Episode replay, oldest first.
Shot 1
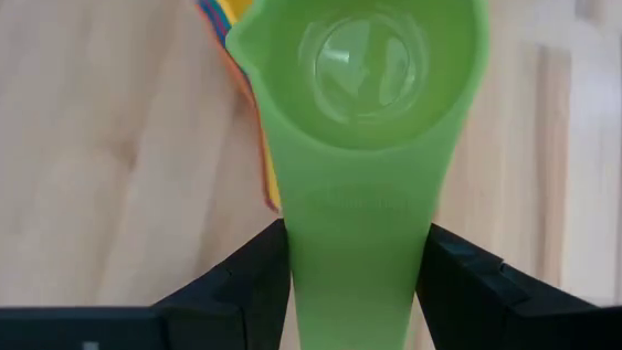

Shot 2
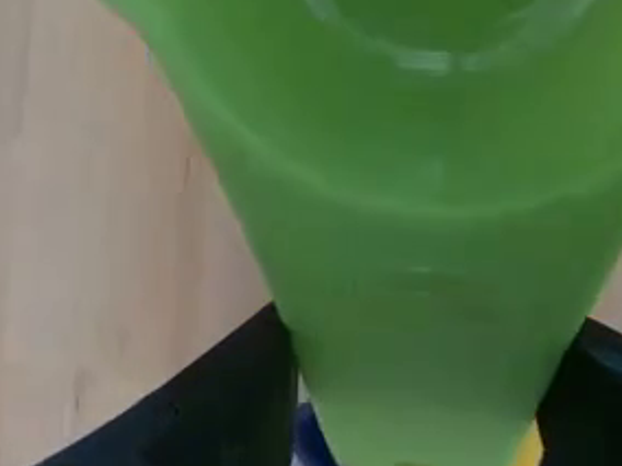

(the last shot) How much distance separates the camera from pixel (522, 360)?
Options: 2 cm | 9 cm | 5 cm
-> 9 cm
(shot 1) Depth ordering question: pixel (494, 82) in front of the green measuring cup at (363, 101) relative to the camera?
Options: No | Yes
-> No
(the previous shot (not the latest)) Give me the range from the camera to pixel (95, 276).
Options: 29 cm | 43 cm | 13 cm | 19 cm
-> 19 cm
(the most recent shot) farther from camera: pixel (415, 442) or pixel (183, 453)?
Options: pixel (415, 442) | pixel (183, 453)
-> pixel (415, 442)
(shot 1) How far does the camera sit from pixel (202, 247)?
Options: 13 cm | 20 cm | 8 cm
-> 20 cm
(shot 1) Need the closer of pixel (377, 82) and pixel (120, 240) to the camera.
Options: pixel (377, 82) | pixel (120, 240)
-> pixel (377, 82)
